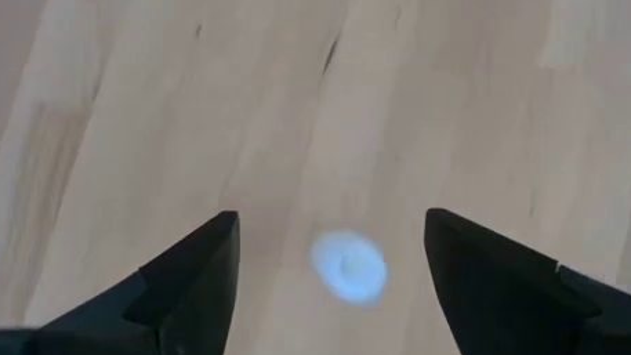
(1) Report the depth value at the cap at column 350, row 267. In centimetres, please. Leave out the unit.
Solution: 29.6
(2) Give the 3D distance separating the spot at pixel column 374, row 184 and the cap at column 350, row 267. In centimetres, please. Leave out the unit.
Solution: 5.7
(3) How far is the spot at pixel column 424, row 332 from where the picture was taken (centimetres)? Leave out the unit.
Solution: 30.5
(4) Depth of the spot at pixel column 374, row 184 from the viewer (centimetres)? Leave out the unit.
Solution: 30.1
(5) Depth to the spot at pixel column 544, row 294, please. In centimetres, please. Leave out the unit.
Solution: 6.9
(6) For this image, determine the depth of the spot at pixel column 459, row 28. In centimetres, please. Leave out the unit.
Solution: 31.1
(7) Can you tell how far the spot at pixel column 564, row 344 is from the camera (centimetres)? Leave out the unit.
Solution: 6.4
